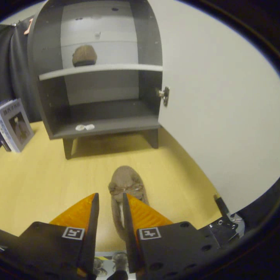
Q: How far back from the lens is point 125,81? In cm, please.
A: 57.9 centimetres
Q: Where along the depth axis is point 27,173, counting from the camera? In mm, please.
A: 303 millimetres
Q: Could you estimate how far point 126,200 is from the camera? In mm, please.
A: 123 millimetres
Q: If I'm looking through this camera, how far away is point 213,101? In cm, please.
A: 18.6 centimetres
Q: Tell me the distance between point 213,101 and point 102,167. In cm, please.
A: 35.9 centimetres
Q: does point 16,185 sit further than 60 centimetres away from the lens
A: no
